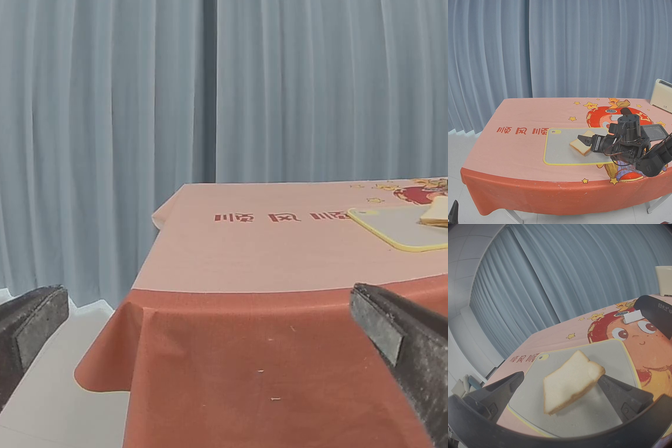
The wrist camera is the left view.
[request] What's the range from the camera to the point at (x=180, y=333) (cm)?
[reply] 25.6 cm or so.
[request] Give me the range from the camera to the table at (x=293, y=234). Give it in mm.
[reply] 436 mm, roughly.
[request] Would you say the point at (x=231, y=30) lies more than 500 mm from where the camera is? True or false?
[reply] true
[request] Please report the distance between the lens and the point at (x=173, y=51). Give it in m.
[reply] About 1.104 m.
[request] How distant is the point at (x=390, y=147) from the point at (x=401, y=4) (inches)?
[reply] That's roughly 27.6 in.
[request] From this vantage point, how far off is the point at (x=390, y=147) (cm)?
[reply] 126.7 cm from the camera.
